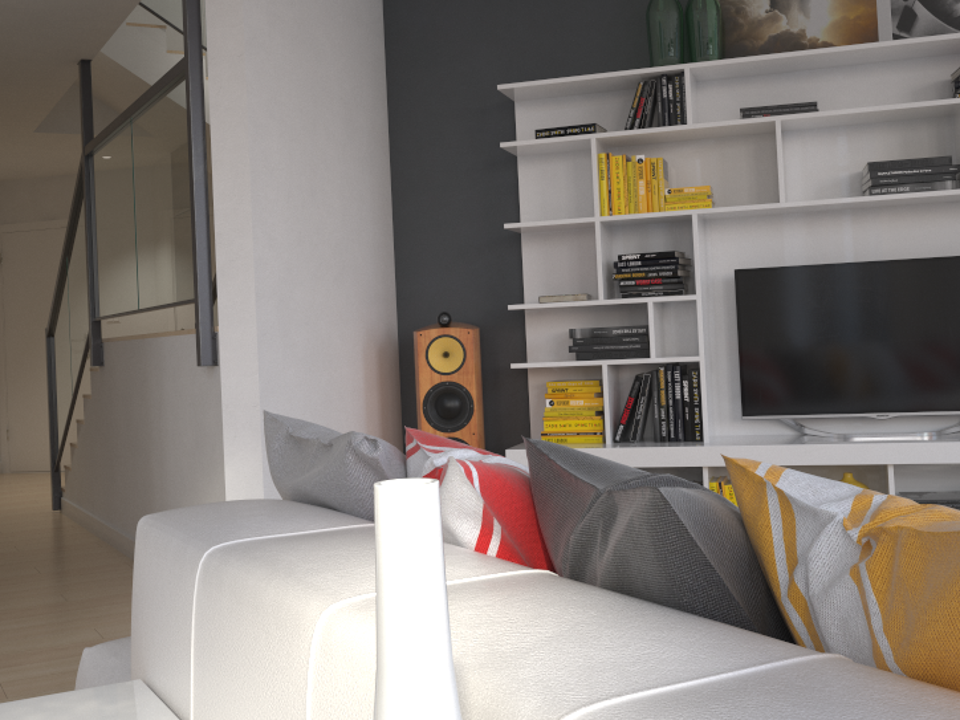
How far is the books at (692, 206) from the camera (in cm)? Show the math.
Edge pixels: (666, 207), (713, 204)
Actual size ~ 19.8 cm
Size in the image = sqrt((713 - 666)**2 + (207 - 204)**2) = 47 px
Focal length ~ 1180 px
Distance = focal length * actual size / size in the image = 1180 * 19.8 / 47 = 497.1 cm
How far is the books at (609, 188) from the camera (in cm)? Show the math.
Edge pixels: (610, 153), (608, 214)
Actual size ~ 26.2 cm
Size in the image = sqrt((610 - 608)**2 + (214 - 153)**2) = 61 px
Distance = focal length * actual size / size in the image = 1180 * 26.2 / 61 = 506.8 cm
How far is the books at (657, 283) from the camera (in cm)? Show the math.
Edge pixels: (617, 285), (688, 278)
Actual size ~ 30.3 cm
Size in the image = sqrt((688 - 617)**2 + (285 - 278)**2) = 71 px
Distance = focal length * actual size / size in the image = 1180 * 30.3 / 71 = 503.6 cm
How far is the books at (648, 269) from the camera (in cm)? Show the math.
Edge pixels: (616, 271), (690, 269)
Actual size ~ 31.7 cm
Size in the image = sqrt((690 - 616)**2 + (271 - 269)**2) = 74 px
Distance = focal length * actual size / size in the image = 1180 * 31.7 / 74 = 505.5 cm
